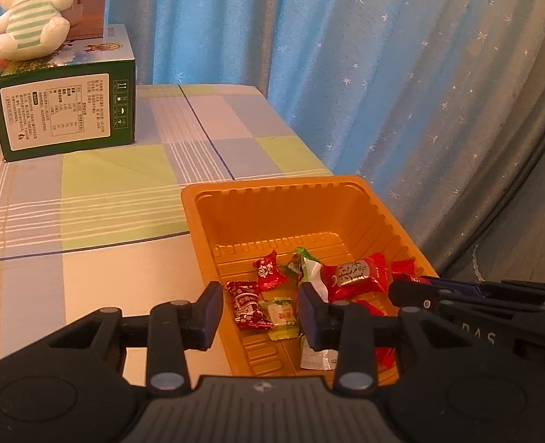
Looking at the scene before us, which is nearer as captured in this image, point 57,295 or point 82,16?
point 57,295

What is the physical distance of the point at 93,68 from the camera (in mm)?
325

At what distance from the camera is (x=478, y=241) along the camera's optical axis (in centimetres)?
114.2

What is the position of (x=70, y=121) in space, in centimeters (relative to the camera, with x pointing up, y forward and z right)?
(13.2, 35.4, -26.9)

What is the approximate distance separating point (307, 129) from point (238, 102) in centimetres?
31.0

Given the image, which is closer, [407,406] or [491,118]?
[407,406]

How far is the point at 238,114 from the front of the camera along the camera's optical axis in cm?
56.5

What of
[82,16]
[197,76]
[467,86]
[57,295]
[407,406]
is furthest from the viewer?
[467,86]

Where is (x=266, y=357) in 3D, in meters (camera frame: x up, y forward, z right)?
(-0.118, 0.264, -0.004)

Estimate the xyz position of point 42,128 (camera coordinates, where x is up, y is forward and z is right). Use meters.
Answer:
(0.122, 0.338, -0.306)

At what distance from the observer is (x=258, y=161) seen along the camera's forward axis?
46.7 cm

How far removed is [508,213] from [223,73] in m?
1.092

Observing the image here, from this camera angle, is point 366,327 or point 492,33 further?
point 492,33

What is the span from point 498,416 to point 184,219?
34.6 cm

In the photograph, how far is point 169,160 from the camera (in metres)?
0.420

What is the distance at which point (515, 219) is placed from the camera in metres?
0.919

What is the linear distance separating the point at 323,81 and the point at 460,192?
1.974ft

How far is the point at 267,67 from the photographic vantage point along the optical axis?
2.117 ft

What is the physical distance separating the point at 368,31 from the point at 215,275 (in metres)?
0.685

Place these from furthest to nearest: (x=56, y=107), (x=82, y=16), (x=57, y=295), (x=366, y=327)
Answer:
(x=82, y=16)
(x=56, y=107)
(x=57, y=295)
(x=366, y=327)

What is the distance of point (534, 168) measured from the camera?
2.808 ft

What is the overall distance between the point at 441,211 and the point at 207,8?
962 millimetres

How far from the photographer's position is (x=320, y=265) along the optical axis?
315 millimetres
